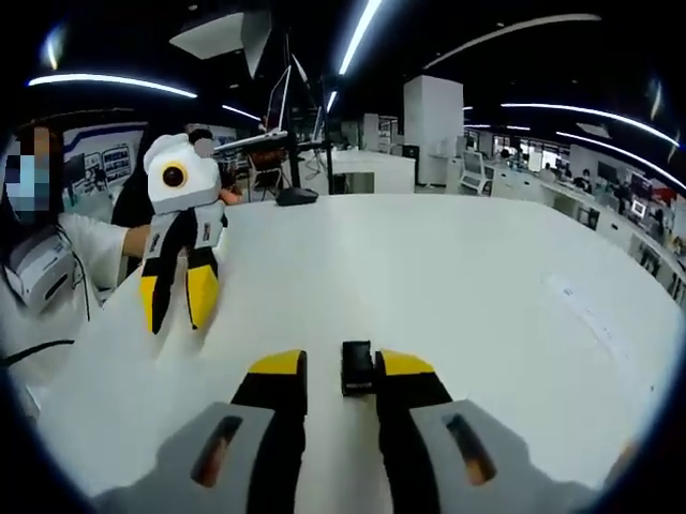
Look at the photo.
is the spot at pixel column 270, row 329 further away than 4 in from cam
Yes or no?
Yes.
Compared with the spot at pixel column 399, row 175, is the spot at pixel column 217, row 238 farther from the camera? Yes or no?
No.
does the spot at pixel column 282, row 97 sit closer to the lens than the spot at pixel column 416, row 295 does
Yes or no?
No.
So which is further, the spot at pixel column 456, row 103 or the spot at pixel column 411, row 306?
The spot at pixel column 456, row 103.
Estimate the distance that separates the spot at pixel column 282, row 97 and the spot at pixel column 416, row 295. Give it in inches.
About 30.6 in.
